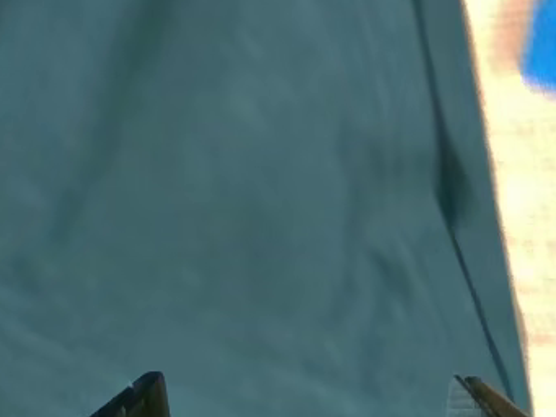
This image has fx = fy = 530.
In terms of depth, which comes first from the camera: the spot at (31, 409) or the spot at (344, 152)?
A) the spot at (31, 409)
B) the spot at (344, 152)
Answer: B)
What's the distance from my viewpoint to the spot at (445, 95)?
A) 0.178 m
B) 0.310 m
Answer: A)
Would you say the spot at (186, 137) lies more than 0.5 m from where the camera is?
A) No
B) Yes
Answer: A)
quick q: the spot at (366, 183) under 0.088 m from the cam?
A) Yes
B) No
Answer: B)
